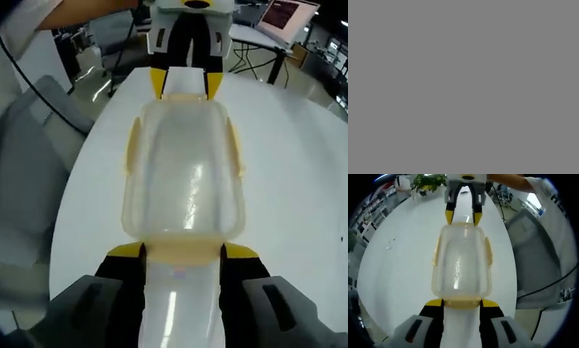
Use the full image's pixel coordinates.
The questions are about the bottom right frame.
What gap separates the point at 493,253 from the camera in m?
0.265

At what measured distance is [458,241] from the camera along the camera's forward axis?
20.9 cm

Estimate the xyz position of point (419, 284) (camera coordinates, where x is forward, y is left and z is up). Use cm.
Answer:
(20.9, 13.5, -6.4)

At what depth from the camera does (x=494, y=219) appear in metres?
0.357

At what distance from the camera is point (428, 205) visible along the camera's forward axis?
0.409 metres

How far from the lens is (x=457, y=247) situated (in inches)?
8.01

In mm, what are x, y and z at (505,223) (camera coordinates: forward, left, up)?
(363, -263, 249)

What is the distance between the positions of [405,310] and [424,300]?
0.318ft

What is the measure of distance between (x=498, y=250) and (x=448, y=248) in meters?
0.194

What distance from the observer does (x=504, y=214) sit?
5.837ft

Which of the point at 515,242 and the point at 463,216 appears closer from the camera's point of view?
the point at 515,242

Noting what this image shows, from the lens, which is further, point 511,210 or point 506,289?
point 511,210

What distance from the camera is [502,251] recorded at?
27.1cm

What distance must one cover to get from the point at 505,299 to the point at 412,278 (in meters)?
0.316

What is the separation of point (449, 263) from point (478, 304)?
11.9 cm

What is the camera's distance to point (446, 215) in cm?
16.3

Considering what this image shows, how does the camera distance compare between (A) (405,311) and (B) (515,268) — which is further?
(B) (515,268)
